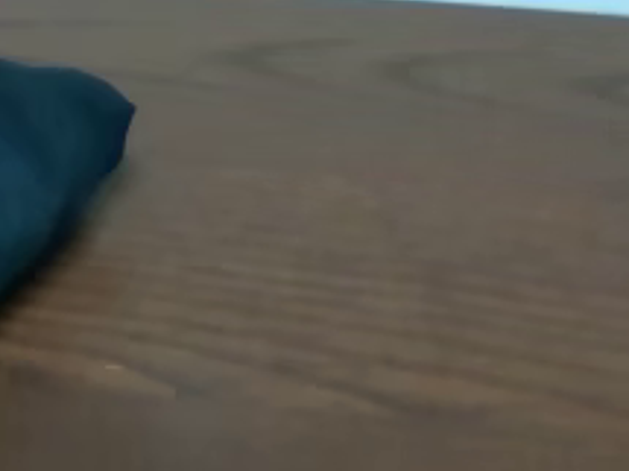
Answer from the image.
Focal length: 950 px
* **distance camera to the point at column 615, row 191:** 44.9 cm
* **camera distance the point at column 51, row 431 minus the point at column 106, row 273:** -6.3 cm
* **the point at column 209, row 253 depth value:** 38.4 cm
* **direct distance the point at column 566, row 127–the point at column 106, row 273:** 25.2 cm
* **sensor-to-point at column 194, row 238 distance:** 39.0 cm
